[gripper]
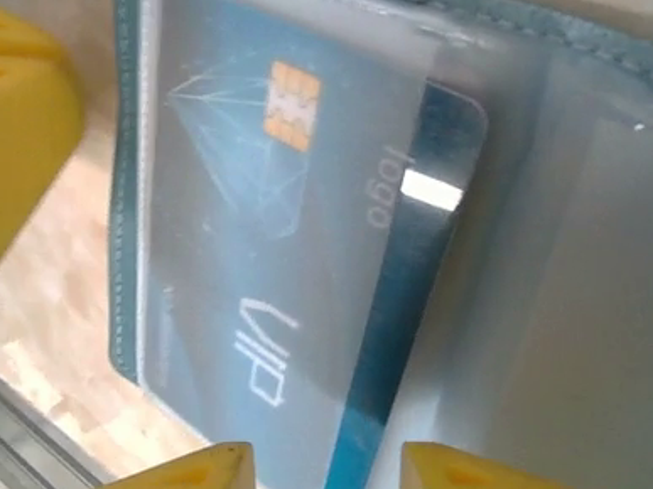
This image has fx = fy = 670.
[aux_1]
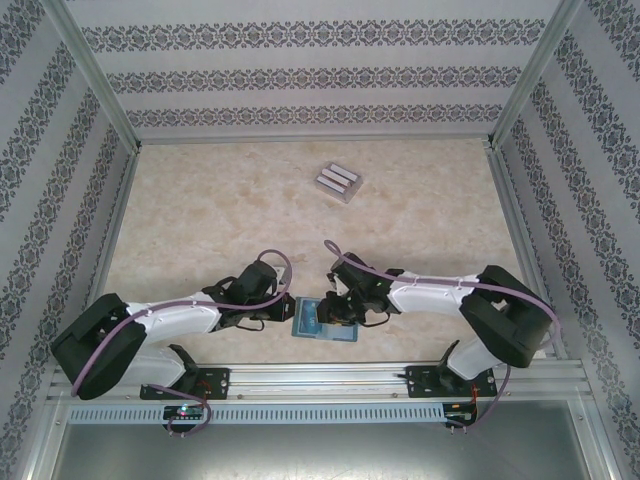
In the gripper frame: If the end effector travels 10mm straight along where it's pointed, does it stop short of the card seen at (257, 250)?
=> yes
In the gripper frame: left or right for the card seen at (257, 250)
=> left
